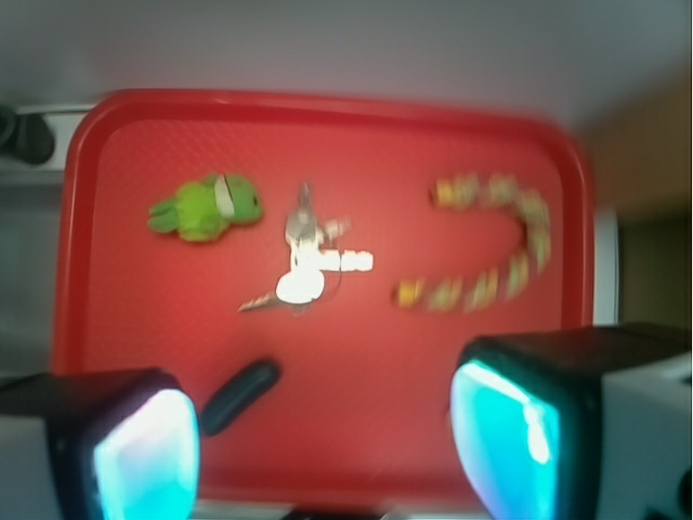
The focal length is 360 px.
the green plush toy near x=203, y=208 → the red tray near x=350, y=432 length: 8in
the green plush toy near x=203, y=208 length estimate: 3in
camera-to-green plush toy near x=203, y=208 distance: 9in
the red tray near x=350, y=432 camera depth: 11in
